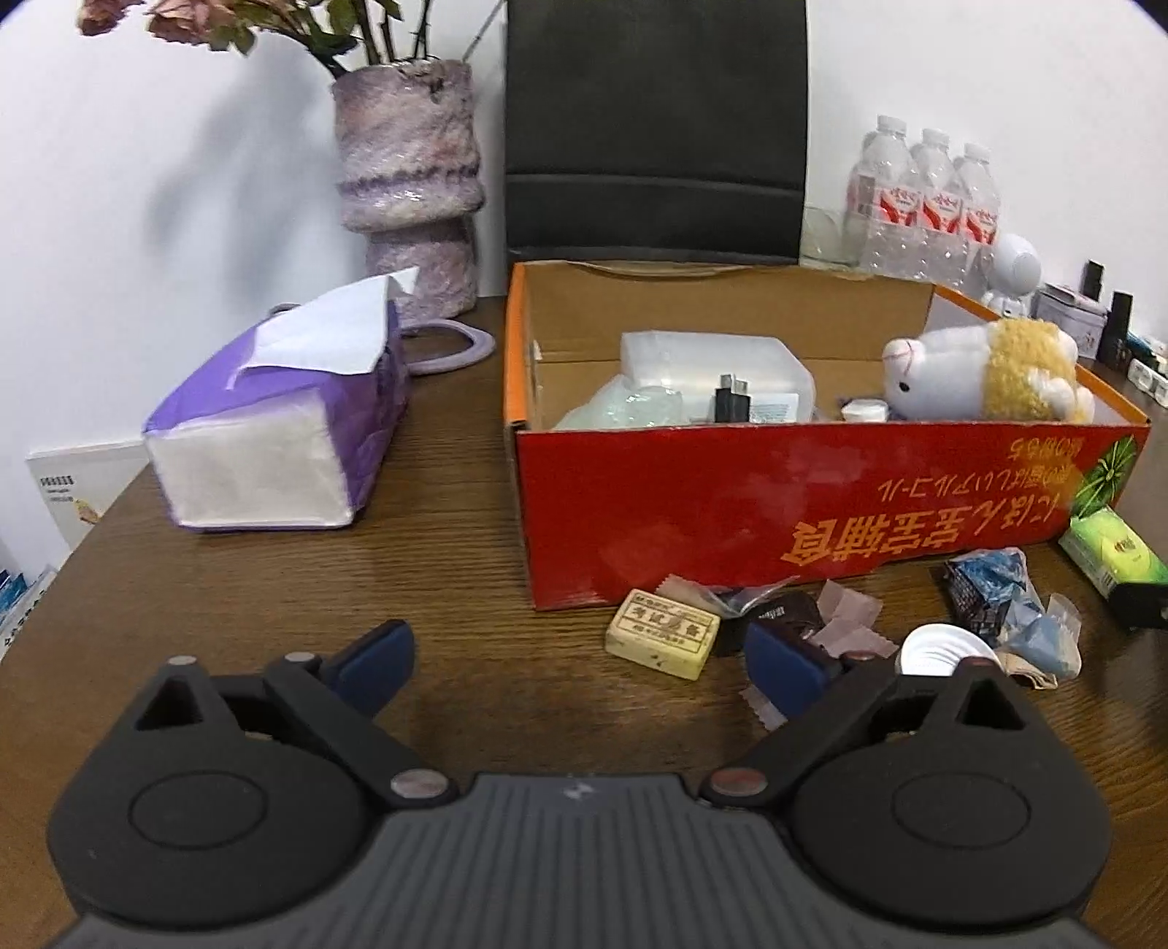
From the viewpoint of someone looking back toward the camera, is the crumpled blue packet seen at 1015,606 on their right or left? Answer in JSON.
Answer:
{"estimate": "left"}
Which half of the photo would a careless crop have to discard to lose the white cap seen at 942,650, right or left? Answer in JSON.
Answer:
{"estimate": "right"}
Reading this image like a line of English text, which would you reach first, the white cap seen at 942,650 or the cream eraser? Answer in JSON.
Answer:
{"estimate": "the cream eraser"}
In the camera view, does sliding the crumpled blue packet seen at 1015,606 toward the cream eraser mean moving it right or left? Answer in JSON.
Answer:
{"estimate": "left"}
